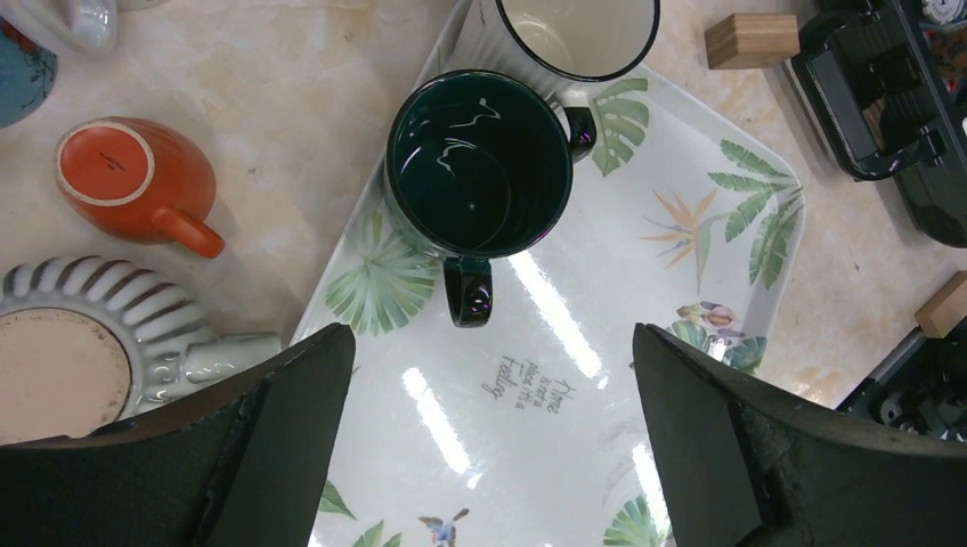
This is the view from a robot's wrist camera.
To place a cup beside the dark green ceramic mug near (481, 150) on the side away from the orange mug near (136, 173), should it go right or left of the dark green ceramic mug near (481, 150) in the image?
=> Right
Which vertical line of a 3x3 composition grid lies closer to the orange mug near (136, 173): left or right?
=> Left
